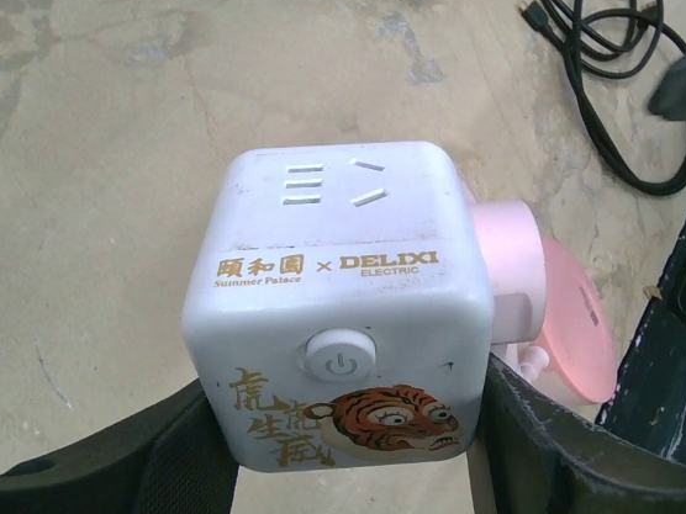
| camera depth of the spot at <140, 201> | 272 millimeters |
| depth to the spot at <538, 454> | 82 millimeters |
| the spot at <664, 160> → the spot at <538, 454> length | 449 millimeters |
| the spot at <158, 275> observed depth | 267 millimeters |
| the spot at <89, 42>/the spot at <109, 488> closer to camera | the spot at <109, 488> |
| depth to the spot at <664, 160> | 438 millimeters |
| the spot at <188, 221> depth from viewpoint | 278 millimeters |
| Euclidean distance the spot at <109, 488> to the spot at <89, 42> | 272 millimeters |
